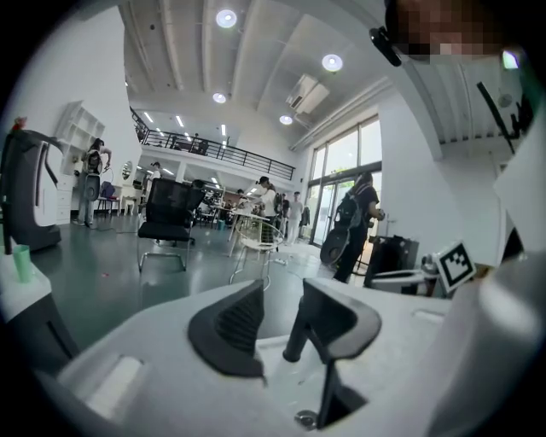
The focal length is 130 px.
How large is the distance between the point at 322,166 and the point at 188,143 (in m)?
5.83

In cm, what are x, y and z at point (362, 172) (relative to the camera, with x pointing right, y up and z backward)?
(236.2, 120.5, -310.3)

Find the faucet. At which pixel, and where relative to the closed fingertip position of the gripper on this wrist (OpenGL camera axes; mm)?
(299, 329), offset (38, -187, -109)

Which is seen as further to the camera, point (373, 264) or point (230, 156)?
point (230, 156)

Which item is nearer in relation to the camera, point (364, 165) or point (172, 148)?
point (364, 165)

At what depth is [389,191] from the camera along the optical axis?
213.1 cm

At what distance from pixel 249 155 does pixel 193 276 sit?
535.9 centimetres

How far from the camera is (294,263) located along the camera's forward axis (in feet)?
7.54

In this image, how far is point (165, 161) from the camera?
4273 millimetres

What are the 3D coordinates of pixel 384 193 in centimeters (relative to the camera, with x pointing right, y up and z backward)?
(225.9, 48.0, -223.2)

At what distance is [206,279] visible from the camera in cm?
116.1

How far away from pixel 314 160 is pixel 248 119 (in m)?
3.61

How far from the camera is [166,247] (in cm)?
152.7

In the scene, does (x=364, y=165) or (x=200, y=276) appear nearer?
(x=200, y=276)

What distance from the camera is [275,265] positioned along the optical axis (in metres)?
2.04

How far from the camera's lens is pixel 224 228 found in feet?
13.67

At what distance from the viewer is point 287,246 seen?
11.651 ft

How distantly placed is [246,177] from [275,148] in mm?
2062
